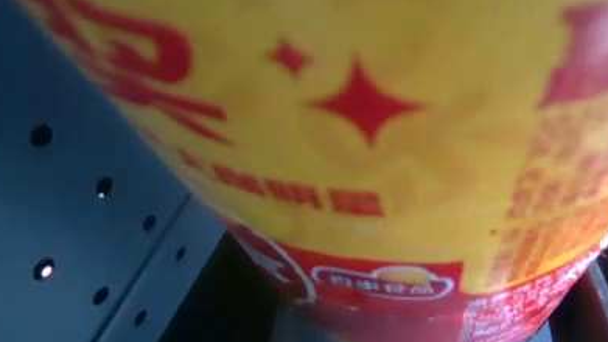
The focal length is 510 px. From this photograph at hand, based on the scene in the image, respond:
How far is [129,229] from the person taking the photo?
0.168 m

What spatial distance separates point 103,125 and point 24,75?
26 millimetres

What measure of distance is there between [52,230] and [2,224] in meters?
0.014

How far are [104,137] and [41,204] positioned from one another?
0.91 inches

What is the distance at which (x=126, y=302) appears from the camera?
17.9cm

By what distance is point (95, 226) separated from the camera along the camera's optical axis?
0.508 feet

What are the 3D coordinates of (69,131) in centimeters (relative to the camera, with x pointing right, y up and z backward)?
(-5.7, 1.0, -13.7)

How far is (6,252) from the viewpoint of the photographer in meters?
0.133

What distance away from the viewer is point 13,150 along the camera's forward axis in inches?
4.93

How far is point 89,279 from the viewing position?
161mm

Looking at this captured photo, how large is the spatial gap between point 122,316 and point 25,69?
9.1 centimetres

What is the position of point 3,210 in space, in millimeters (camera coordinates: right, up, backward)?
(-68, -9, -129)

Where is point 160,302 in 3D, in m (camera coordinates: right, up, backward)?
(-0.051, -0.048, -0.196)

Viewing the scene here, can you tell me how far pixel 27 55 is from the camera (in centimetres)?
12.0

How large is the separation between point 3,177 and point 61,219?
0.021 m

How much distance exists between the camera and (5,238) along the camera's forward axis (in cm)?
13.1

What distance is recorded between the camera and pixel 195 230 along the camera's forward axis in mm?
199
